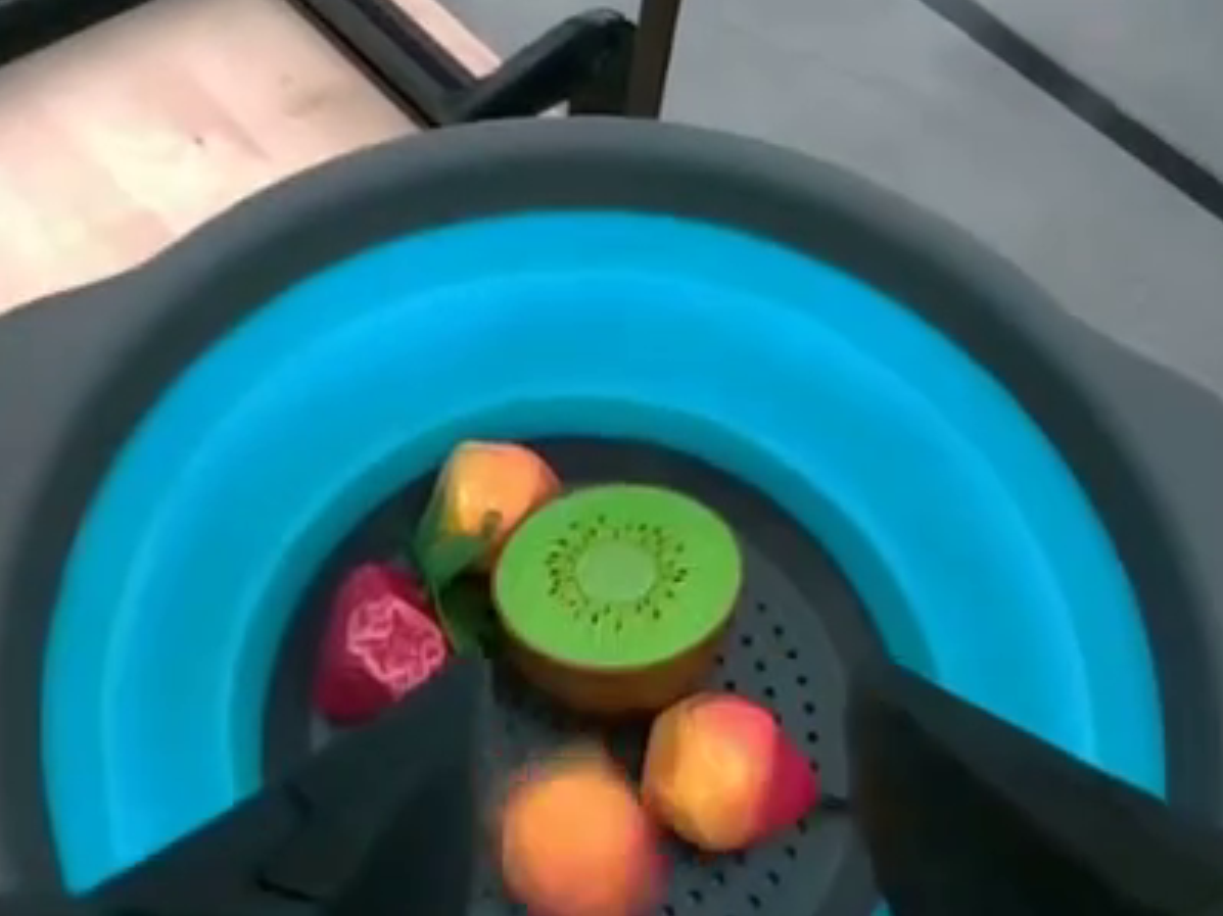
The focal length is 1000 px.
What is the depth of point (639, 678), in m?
0.196
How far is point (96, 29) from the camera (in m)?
0.373
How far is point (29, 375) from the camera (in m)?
0.160
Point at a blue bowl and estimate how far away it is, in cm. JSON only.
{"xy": [151, 629], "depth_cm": 17.5}
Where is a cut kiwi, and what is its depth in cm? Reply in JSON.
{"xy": [614, 595], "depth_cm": 20.0}
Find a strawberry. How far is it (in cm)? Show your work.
Pixel: (378, 644)
Endpoints: (313, 672), (429, 602)
Size in the image = sqrt((429 - 313)**2 + (672 - 602)**2) = 135 px
True size ~ 2.8 cm
Distance = focal length * true size / size in the image = 1000 * 2.8 / 135 = 20.7 cm
